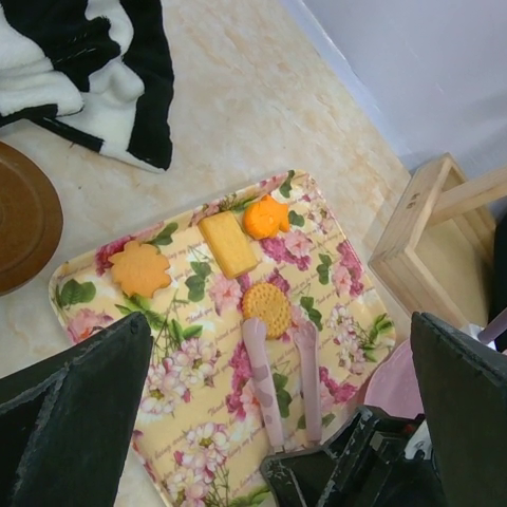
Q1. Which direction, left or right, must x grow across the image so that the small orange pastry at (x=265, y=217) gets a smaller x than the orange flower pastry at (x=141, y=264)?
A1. left

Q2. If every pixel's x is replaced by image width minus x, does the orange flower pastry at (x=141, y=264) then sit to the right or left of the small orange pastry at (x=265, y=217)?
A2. right

